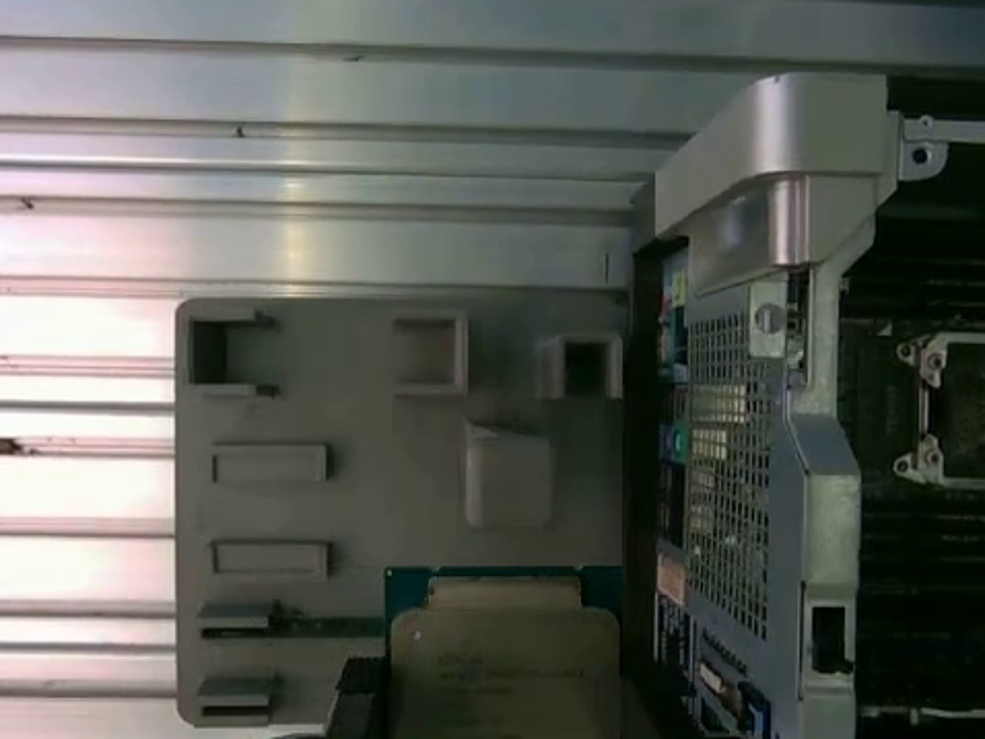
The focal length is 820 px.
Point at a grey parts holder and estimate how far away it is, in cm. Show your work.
Position in the image: (363, 439)
Edge pixels: (176, 507), (621, 507)
Size in the image = 621 - 176 = 445 px
Real size ≈ 21.5 cm
Depth = focal length * real size / size in the image = 820 * 21.5 / 445 = 39.6 cm
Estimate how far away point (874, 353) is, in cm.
38.9
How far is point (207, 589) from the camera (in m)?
0.390
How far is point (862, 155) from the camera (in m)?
0.240
